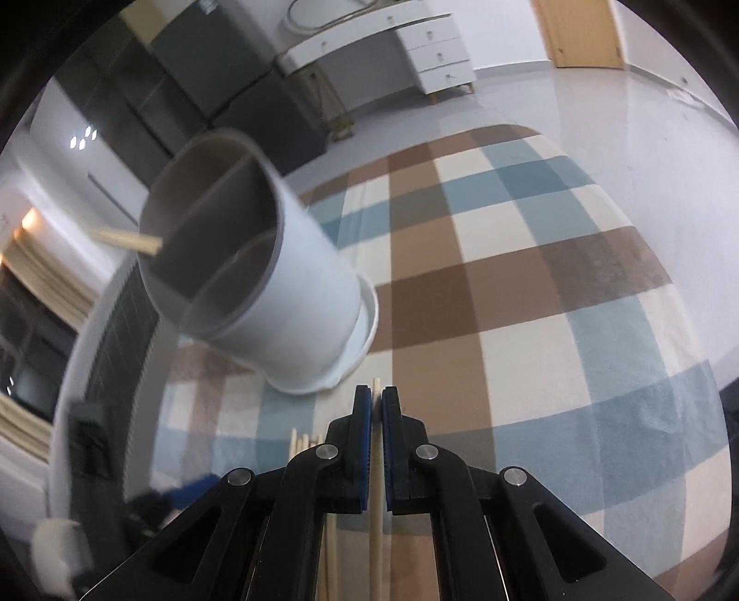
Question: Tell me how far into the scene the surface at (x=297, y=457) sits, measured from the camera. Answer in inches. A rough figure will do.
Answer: Around 3 inches.

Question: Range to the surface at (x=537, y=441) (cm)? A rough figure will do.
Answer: Around 13 centimeters.

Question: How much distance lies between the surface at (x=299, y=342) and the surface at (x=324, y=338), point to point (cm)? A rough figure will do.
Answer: Around 2 centimeters.

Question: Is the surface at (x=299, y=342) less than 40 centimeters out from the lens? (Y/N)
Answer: Y.

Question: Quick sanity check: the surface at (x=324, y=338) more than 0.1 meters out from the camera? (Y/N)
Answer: Y.

